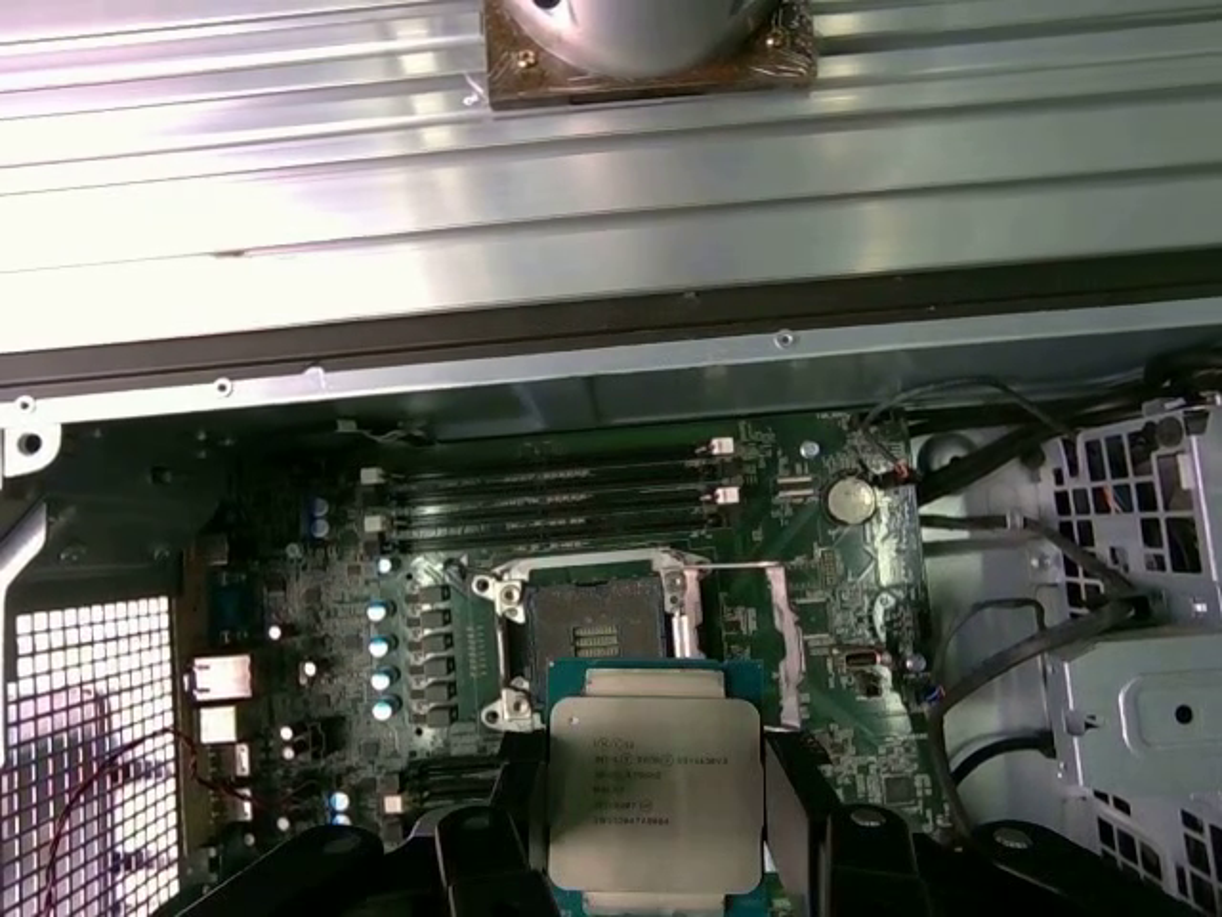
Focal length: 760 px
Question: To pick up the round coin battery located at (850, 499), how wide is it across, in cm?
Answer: 2.4 cm

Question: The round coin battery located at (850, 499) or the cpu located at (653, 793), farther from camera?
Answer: The round coin battery

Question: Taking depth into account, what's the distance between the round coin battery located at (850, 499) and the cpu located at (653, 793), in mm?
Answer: 205 mm

